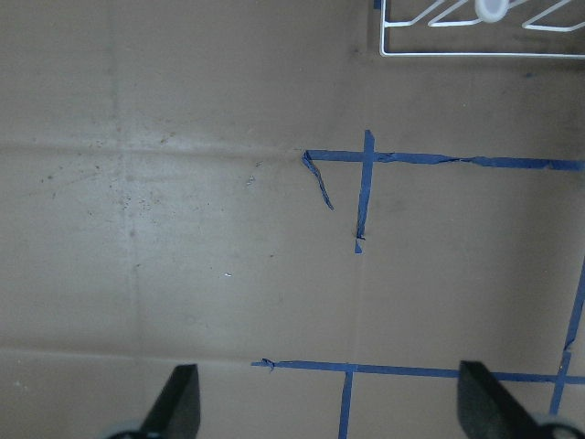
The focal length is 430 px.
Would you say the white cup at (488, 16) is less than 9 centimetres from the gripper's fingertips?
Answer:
no
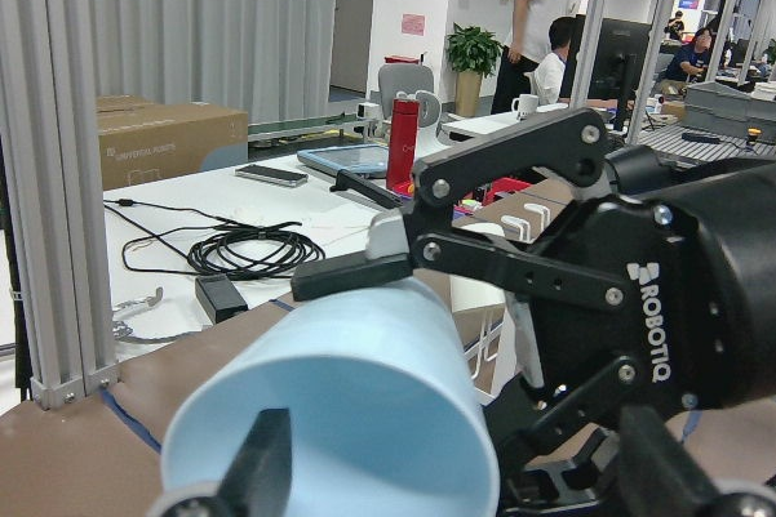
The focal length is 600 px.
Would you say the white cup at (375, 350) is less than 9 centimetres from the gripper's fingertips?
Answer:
yes
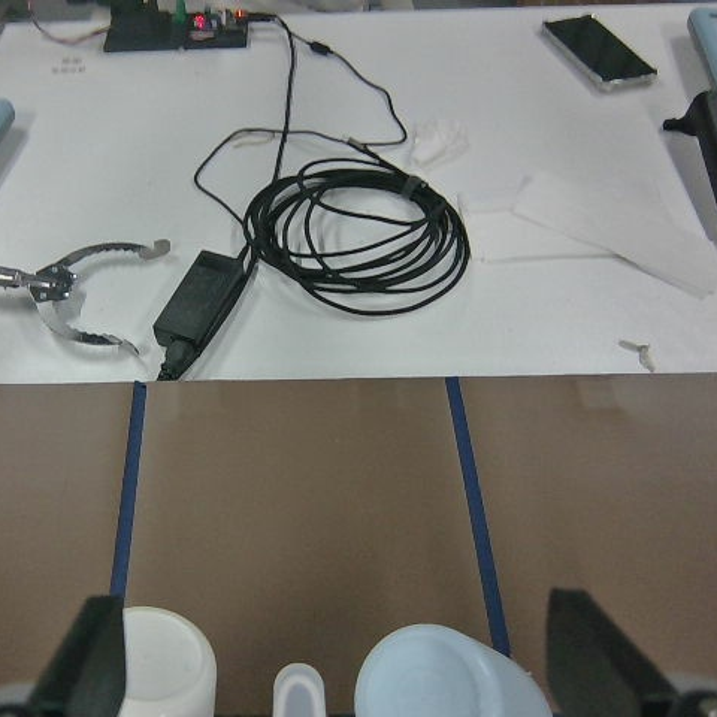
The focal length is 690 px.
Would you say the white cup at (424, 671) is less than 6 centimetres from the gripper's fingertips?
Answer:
no
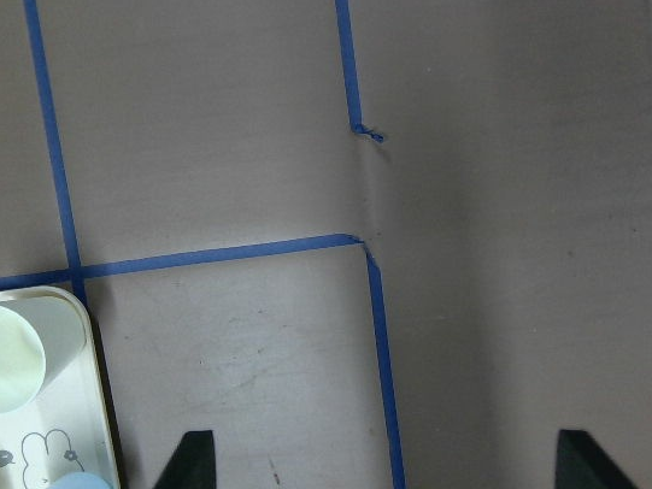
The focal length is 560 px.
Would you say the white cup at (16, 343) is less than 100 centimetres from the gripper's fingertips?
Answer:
yes
